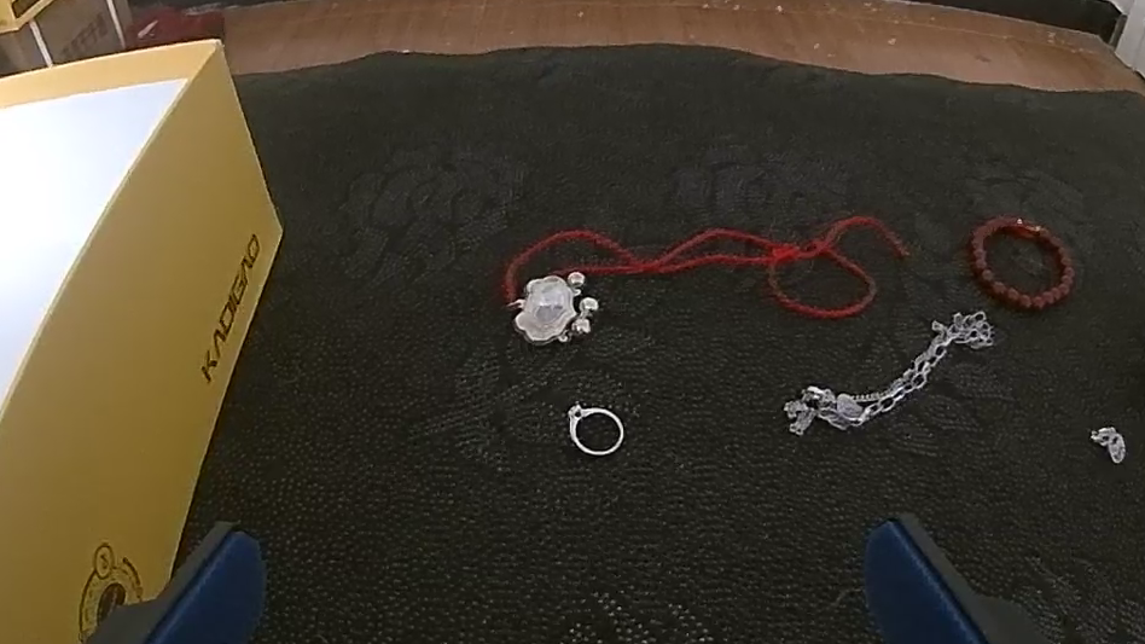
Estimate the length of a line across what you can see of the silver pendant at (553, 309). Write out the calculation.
Actual span ≈ 3.4 cm
Opposite edges: (516, 315), (598, 303)
Apparent span = √((598 − 516)² + (315 − 303)²) = 83 px
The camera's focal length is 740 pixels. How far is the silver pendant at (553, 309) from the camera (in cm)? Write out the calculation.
Distance from the camera = focal length × actual span / apparent span = 740 × 3.4 / 83 = 30.3 cm
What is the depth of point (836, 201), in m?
0.35
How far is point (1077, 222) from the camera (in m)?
0.34
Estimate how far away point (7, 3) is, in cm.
91.6
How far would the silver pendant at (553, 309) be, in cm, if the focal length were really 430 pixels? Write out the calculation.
Distance from the camera = focal length × actual span / apparent span = 430 × 3.4 / 83 = 17.6 cm
